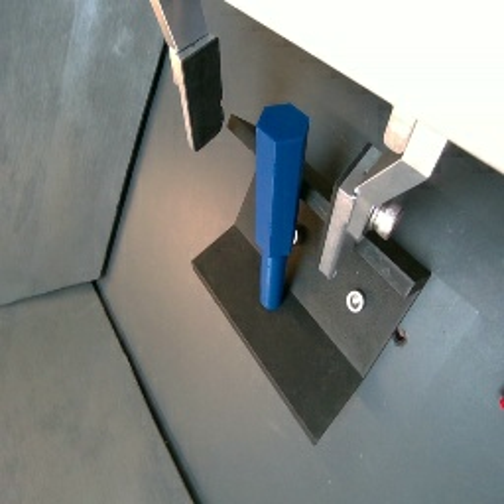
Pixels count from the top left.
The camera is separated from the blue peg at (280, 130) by 12.3 centimetres.
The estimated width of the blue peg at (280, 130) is 2.0 centimetres.
